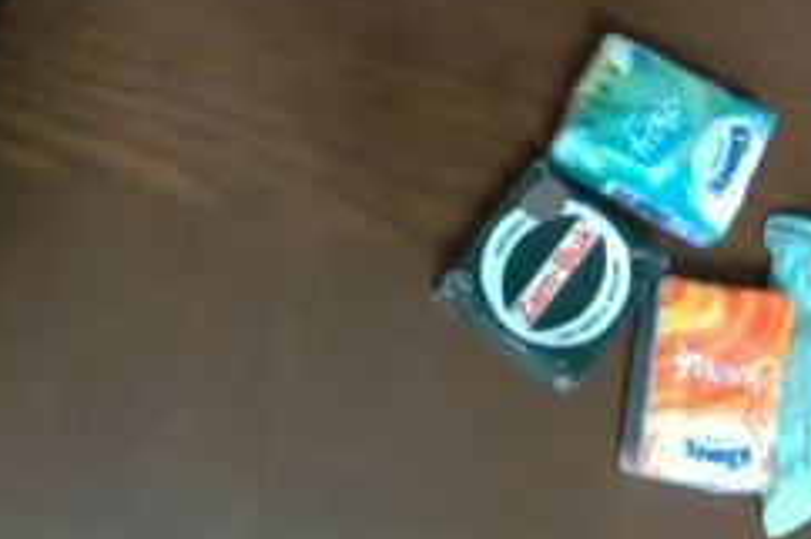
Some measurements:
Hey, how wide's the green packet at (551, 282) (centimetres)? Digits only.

6.2

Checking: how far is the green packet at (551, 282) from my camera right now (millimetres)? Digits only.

404

